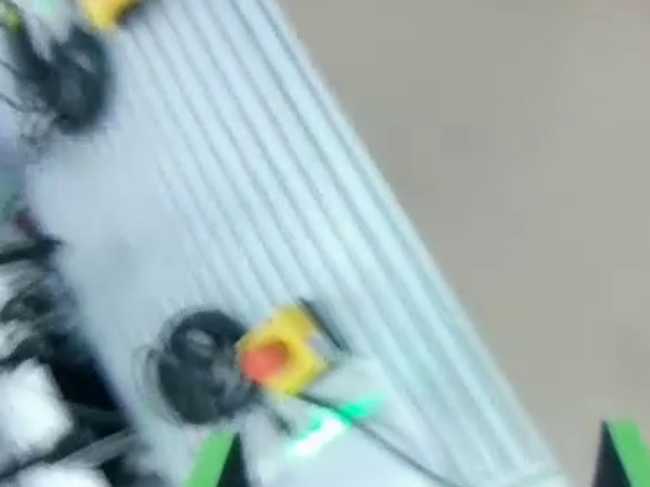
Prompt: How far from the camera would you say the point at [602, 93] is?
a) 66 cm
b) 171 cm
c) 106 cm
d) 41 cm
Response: d

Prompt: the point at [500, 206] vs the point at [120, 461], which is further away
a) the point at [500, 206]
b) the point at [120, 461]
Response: b

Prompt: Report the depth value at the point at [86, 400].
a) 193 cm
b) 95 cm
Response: b

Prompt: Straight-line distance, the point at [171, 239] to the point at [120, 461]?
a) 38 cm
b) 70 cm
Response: a

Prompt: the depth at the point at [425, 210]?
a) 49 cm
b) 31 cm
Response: a

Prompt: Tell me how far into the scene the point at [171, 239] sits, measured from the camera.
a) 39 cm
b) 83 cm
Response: b

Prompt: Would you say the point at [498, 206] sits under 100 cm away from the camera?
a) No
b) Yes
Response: b

